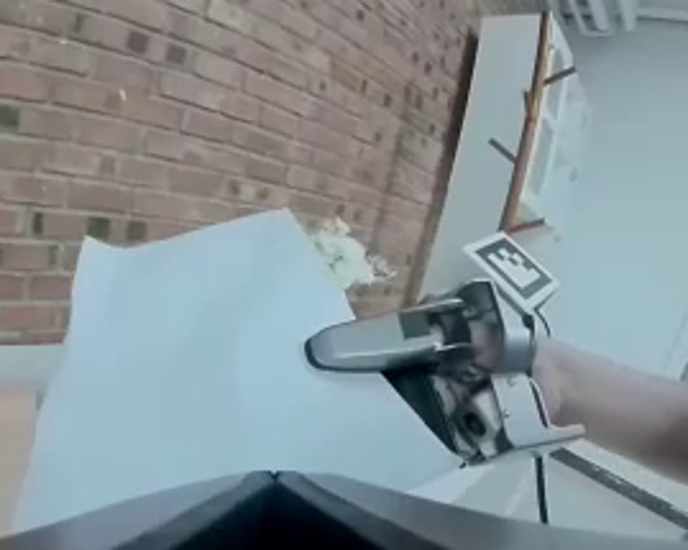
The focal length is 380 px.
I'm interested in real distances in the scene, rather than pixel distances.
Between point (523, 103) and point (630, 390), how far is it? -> 122.9 cm
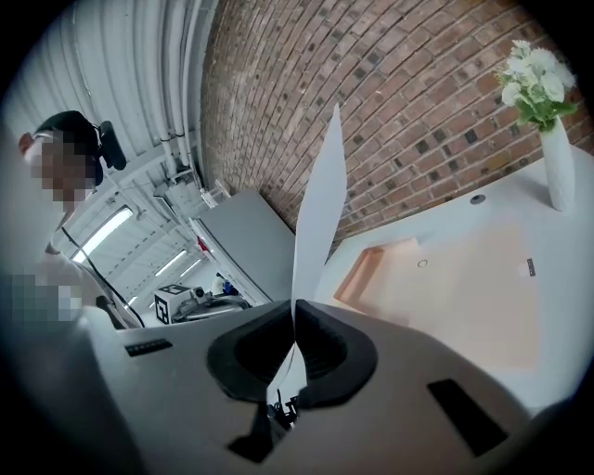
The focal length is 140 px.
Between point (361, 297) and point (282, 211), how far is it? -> 95.2 cm
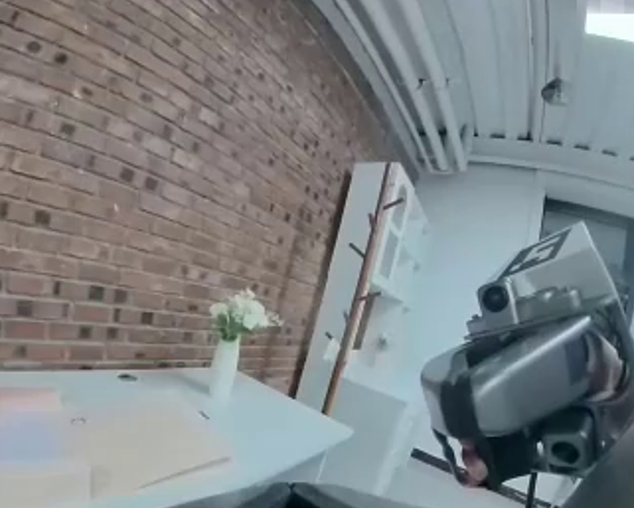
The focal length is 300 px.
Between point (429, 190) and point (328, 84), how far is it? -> 156.2 cm
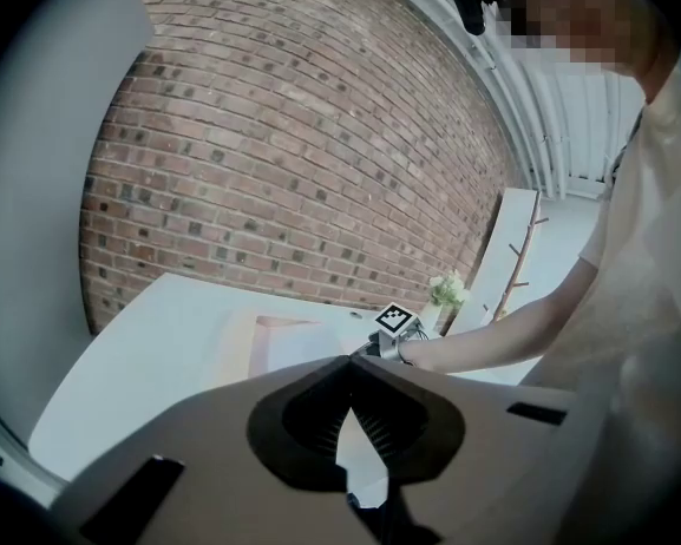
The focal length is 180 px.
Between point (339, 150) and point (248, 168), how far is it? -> 31.9 cm
